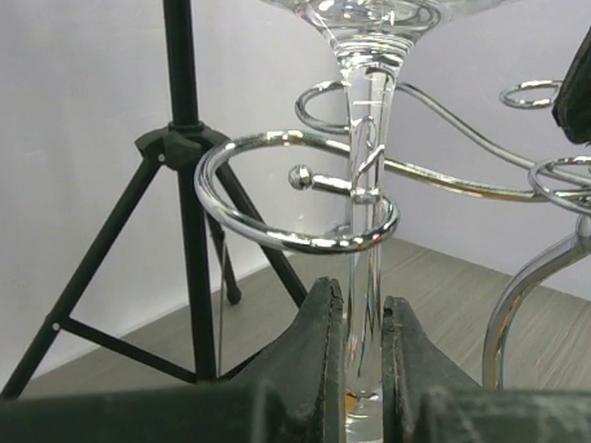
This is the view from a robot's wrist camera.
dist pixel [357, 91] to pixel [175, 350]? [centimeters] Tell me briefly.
The 3D distance between pixel [357, 91] and pixel [175, 350] comes to 56.2 cm.
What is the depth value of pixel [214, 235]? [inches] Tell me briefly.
Along the camera's viewing axis, pixel [214, 235] is 23.4 in out.
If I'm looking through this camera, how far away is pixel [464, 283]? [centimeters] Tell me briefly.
The distance from the camera to pixel [464, 283] is 76.6 cm.
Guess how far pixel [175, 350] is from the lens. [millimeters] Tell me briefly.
The distance from the camera to pixel [175, 350] is 639 mm.
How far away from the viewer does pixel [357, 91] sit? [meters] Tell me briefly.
Seen from the camera, pixel [357, 91] lies at a depth of 0.123 m.
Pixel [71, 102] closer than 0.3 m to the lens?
nope
